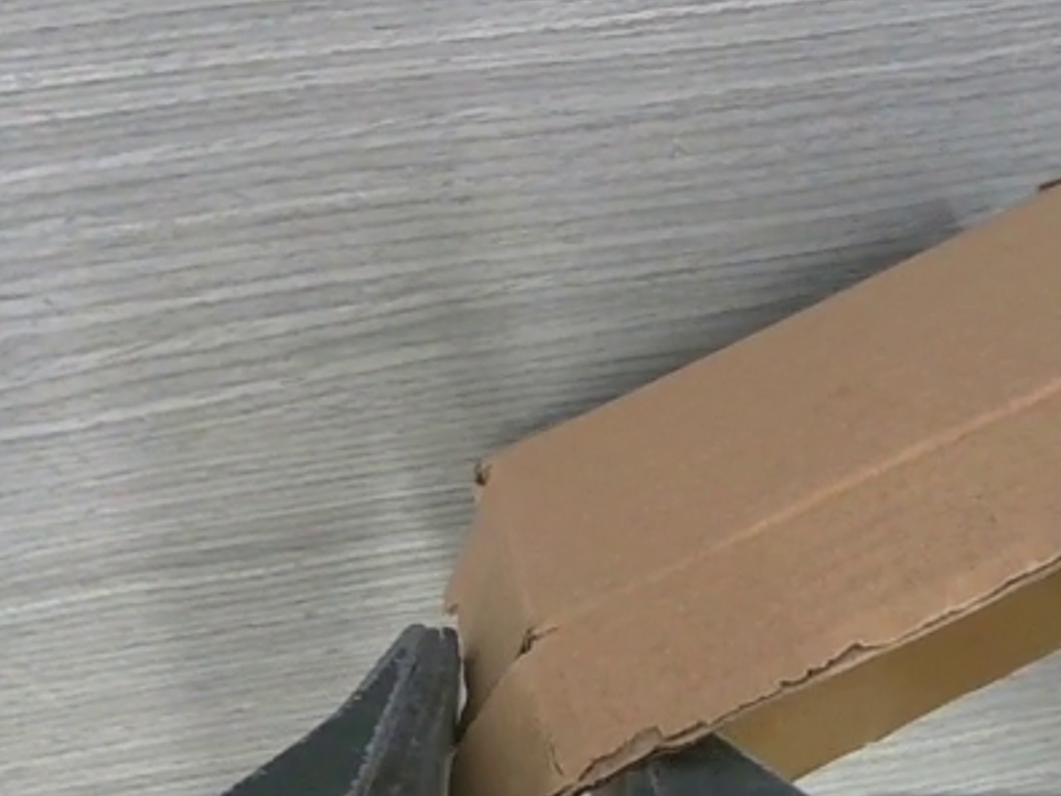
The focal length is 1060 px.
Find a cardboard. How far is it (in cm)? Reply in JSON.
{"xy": [965, 462], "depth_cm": 11.7}
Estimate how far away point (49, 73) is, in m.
0.210
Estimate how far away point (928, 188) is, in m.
0.235
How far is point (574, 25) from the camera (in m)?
0.222
